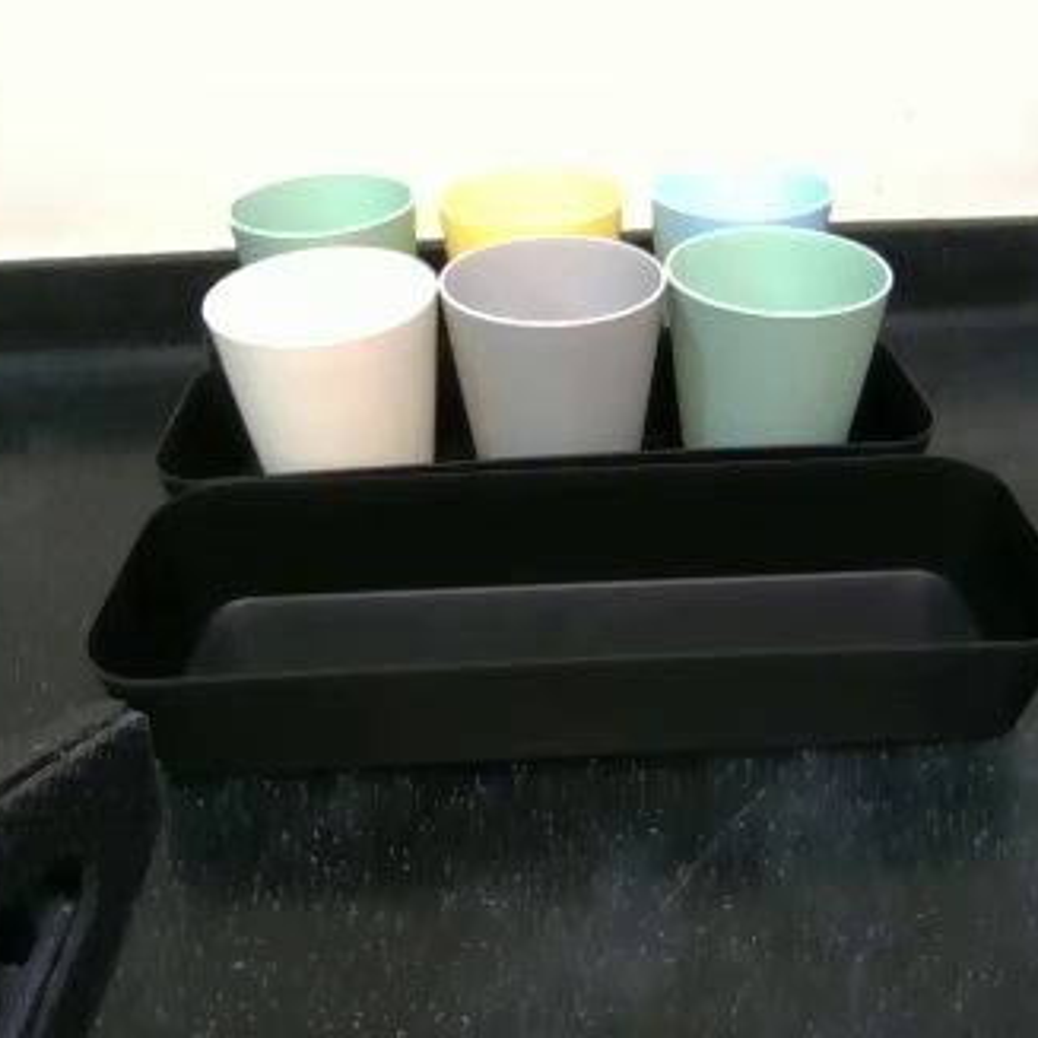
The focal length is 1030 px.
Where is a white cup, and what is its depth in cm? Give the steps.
Pixel: (353, 350)
Edges: (223, 365), (435, 352)
Apparent size = sqrt((435 - 223)^2 + (365 - 352)^2) = 212 px
Physical size: about 6.9 cm
Depth = focal length * physical size / apparent size = 1030 * 6.9 / 212 = 33.5 cm
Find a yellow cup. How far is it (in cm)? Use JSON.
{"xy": [553, 195], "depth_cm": 47.4}
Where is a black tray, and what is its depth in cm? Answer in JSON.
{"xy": [474, 614], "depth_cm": 34.6}
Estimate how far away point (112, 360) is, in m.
0.52
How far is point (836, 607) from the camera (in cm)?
34.4
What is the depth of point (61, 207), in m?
0.50
